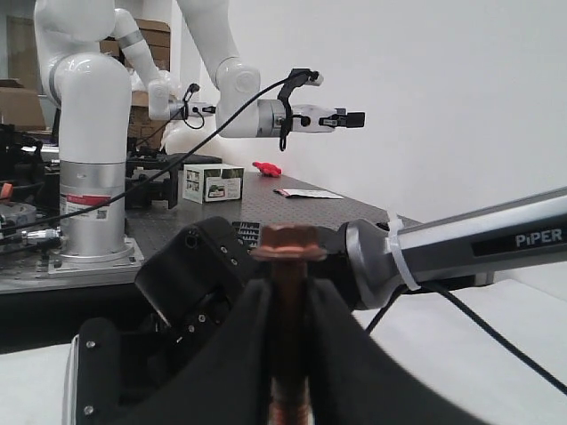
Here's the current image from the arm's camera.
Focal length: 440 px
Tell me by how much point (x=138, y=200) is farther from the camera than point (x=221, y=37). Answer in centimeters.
Approximately 25.1 centimetres.

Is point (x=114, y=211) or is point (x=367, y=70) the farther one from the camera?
Point (x=367, y=70).

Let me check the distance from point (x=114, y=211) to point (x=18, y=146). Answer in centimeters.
Approximately 63.0 centimetres.

